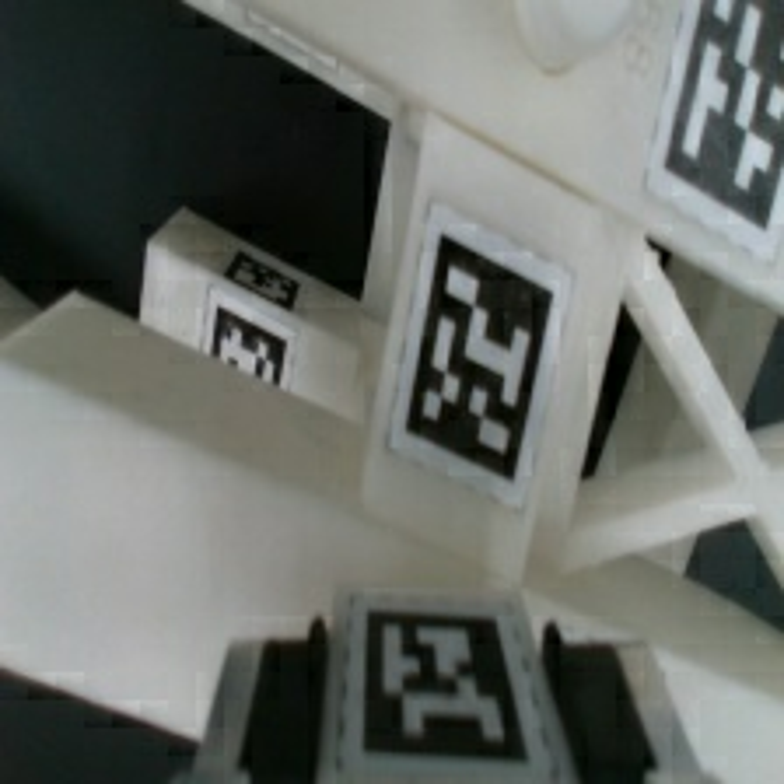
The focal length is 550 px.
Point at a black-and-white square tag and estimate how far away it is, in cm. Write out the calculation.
Location: (484, 330)
Edge pixels: (408, 341), (552, 371)
Apparent span = sqrt((552 - 408)**2 + (371 - 341)**2) = 147 px
Real span ~ 2.5 cm
Distance = focal length * real span / apparent span = 550 * 2.5 / 147 = 9.4 cm
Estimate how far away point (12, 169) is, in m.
0.17
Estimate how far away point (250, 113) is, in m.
0.18
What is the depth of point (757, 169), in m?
0.09
